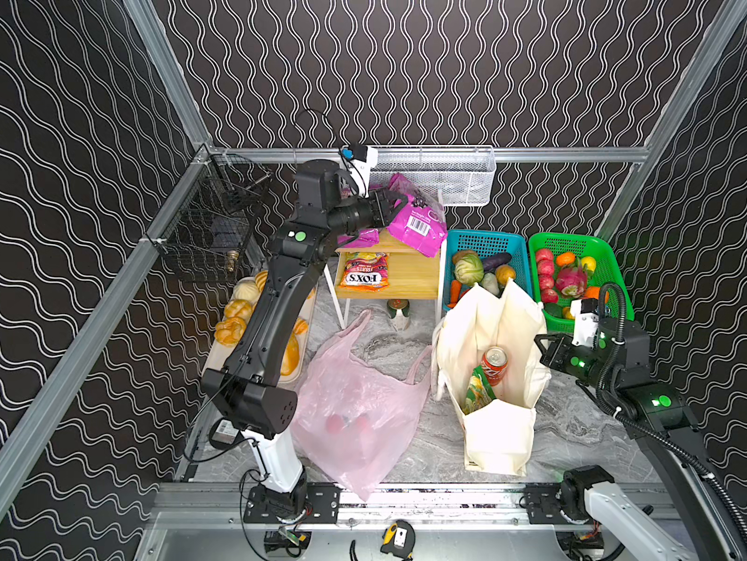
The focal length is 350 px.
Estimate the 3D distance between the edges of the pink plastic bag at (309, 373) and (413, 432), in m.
0.30
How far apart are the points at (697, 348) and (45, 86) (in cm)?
130.2
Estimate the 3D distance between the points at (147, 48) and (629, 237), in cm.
132.1
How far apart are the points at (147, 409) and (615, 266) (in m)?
1.29
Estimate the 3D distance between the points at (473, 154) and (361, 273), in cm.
43.6
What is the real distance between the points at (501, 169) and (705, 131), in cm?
45.7
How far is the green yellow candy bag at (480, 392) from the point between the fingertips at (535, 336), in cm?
19.6
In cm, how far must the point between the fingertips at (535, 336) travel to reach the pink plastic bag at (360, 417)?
47.1
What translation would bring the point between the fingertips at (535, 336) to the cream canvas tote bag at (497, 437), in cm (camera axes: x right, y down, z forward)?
-9.5, 18.4, -6.5
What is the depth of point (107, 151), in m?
0.63
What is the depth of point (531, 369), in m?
0.71
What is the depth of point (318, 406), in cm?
87.7
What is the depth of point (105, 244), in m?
0.63
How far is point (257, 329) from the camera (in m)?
0.47
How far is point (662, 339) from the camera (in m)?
0.91
